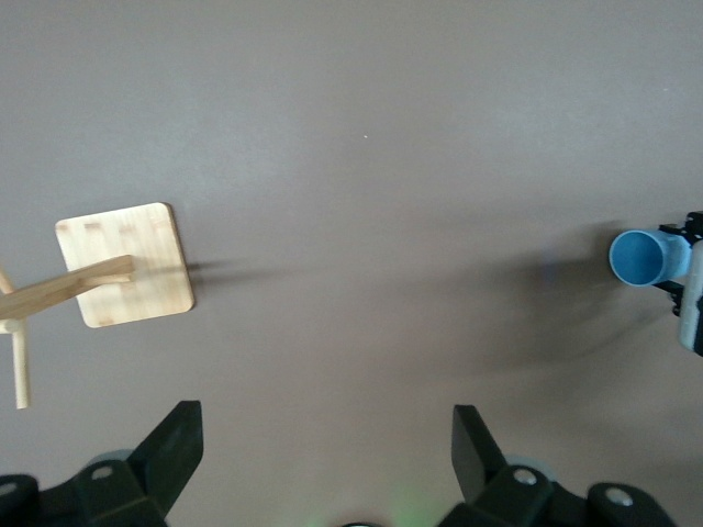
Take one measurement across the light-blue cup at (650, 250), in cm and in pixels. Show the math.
True span ≈ 7.2 cm
Edges: (650, 230), (650, 284)
Span in the image = 284 - 230 = 54 px
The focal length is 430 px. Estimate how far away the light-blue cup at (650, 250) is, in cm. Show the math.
Distance from the camera = focal length × true span / span in the image = 430 × 7.2 / 54 = 57.3 cm
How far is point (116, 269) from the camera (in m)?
0.55
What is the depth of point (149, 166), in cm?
58.6
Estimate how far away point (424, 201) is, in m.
0.61
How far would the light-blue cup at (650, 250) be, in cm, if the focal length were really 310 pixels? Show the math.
Distance from the camera = focal length × true span / span in the image = 310 × 7.2 / 54 = 41.3 cm
